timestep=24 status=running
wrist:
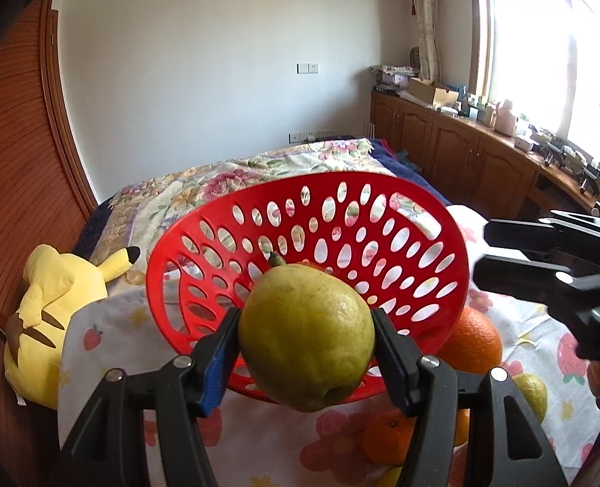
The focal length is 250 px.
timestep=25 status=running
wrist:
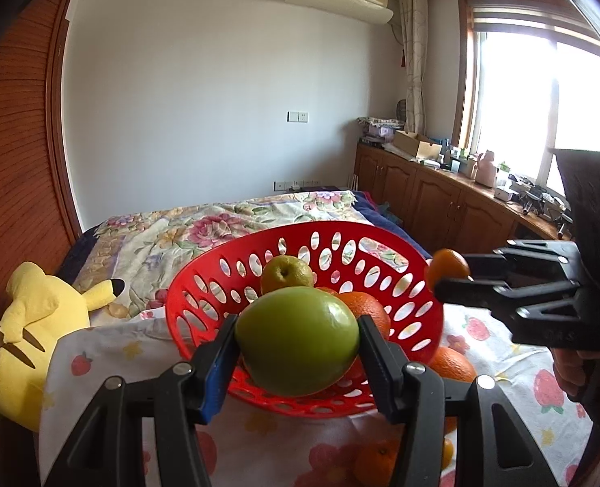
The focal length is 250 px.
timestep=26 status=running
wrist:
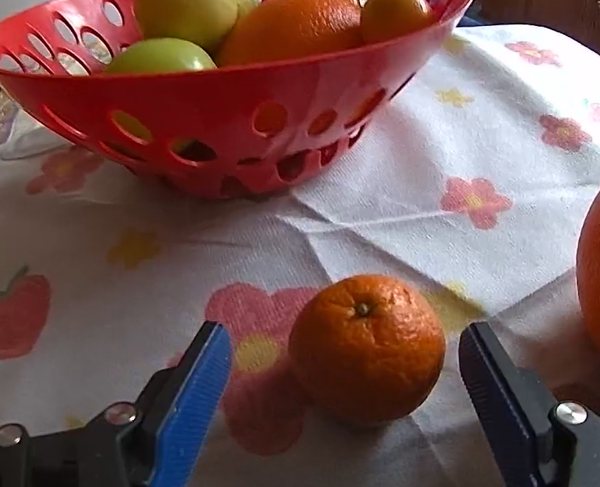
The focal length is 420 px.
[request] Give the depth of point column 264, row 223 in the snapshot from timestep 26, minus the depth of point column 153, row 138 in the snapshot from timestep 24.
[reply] -137.5 cm.
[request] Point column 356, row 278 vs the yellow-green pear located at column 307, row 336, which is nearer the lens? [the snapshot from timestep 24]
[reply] The yellow-green pear located at column 307, row 336.
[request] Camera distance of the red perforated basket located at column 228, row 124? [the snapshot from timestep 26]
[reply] 11.9 cm.
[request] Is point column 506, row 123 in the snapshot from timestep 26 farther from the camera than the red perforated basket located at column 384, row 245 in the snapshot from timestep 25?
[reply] No.
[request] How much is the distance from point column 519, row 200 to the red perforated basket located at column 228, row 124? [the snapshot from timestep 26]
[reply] 14.5 cm.
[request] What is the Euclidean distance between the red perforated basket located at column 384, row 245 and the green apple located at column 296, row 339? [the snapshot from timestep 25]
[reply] 22.6 cm.
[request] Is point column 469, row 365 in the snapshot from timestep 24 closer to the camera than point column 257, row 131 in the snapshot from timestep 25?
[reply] Yes.
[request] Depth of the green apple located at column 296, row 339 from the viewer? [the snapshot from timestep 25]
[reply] 8.5 cm.
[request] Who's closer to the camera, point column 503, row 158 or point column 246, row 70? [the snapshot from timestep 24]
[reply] Point column 503, row 158.
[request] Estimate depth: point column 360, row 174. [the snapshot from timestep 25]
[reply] 217.3 cm.
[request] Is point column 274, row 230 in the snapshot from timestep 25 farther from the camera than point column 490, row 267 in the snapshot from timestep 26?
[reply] Yes.
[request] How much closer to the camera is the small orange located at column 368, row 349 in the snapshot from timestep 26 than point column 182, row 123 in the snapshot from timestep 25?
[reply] 144.4 cm.
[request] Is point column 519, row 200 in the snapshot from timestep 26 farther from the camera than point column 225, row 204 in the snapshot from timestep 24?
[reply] No.
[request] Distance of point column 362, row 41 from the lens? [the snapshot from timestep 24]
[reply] 149.2 cm.
